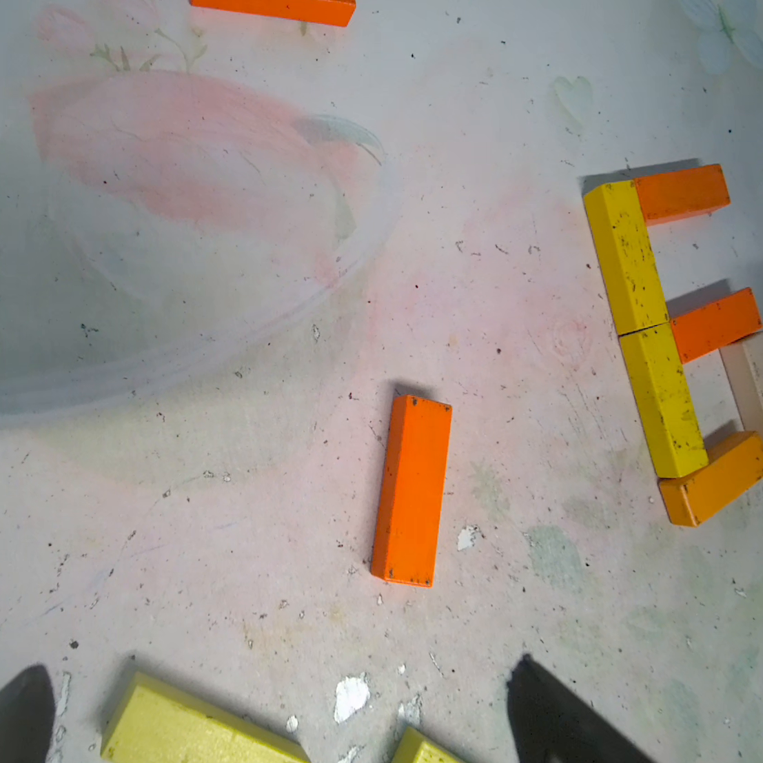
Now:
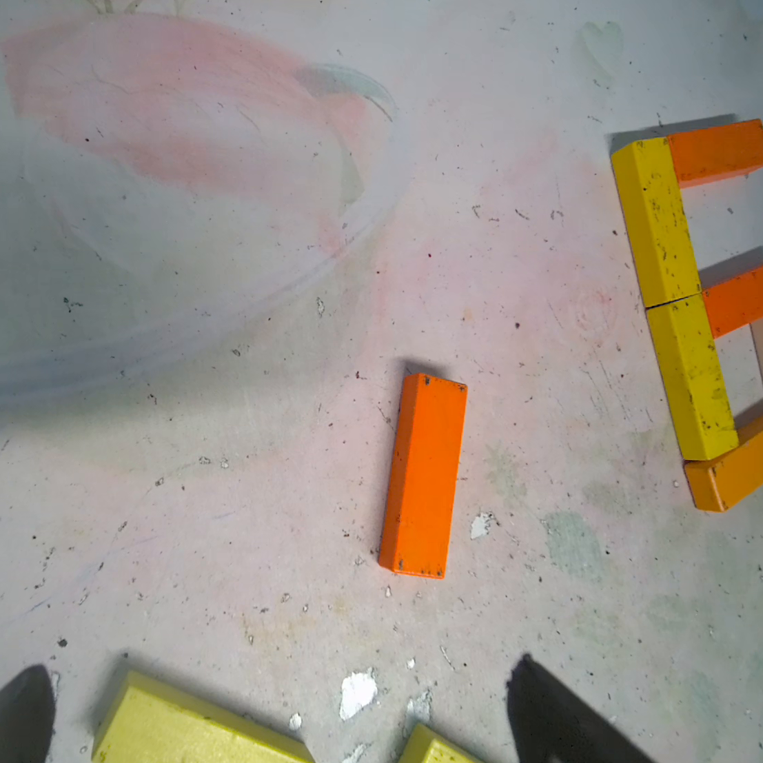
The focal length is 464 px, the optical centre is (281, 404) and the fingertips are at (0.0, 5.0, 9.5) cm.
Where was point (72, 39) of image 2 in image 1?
[93, 93]
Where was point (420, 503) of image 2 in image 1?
[409, 515]
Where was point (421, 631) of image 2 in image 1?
[411, 637]
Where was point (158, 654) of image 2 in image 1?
[163, 656]
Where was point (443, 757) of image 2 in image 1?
[432, 758]
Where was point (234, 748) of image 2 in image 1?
[235, 746]
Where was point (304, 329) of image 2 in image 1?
[301, 354]
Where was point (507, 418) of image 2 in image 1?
[490, 437]
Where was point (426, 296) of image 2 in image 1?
[413, 324]
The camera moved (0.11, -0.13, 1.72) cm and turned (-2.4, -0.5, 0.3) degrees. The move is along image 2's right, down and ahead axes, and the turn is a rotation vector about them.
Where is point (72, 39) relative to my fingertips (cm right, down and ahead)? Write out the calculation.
Same point in image 1: (93, 93)
Lens distortion: small
Corrected for the turn = (93, 93) rotated by (2.4, 0.5, -0.3) degrees = (90, 66)
Shift in y = 66 - 39 = 27 px
Pixels from centre = 66 - 404 = -338 px
Depth = (focal length · move down - pixels from centre · move ahead) / shift = (464 · (-0.13) - (-338) · 1.72) / 27 = (-60.32 - (-581.36)) / 27 = 521.04 / 27 = 19.3 cm
Right of the camera ≈ -8.7 cm
Down from the camera ≈ -14.2 cm
Offset = (right, down, depth) - fingertips = (-8.7, -14.2, 19.3) - (0.0, 5.0, 9.5) = (-8.7, -19.2, 9.8) cm
If I closed now, would that point be between the fingertips? no
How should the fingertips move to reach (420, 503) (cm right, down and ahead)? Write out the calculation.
Same point in image 1: (409, 515)
Lens distortion: small
Corrected for the turn = (409, 515) rotated by (2.4, 0.5, -0.3) degrees = (413, 494)
Shift in y = 494 - 503 = -9 px, too small to triangulate
Depth by eye ≈ 21.8 cm
Right of the camera ≈ 6.6 cm
Down from the camera ≈ 4.3 cm
Offset = (right, down, depth) - fingertips = (6.6, 4.3, 21.8) - (0.0, 5.0, 9.5) = (6.6, -0.7, 12.3) cm
If I closed now, would that point be between the fingertips? no
